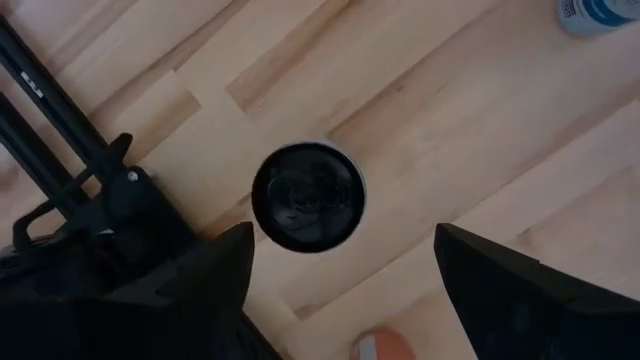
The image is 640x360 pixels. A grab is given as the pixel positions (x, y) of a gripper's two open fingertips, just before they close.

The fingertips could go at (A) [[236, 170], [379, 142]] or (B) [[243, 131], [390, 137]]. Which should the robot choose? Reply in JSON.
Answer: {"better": "A", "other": "slips"}

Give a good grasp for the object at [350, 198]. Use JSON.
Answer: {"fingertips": [[252, 157], [372, 220]]}

